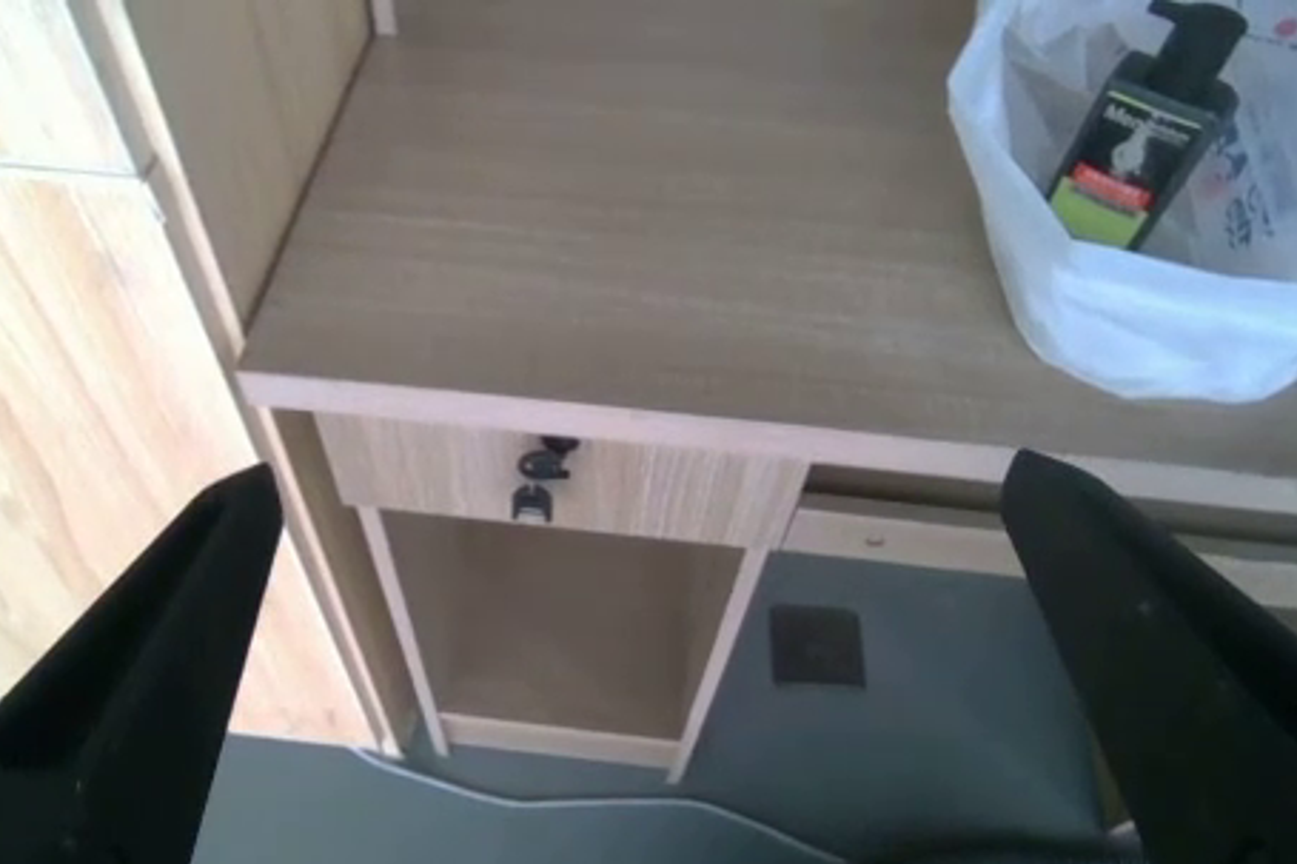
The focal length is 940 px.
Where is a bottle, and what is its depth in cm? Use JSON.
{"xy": [1161, 112], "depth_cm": 46.3}
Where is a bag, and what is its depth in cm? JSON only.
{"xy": [1207, 317], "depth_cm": 41.7}
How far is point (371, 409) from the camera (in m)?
0.482
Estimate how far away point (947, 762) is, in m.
1.075
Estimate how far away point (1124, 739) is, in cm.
10.4
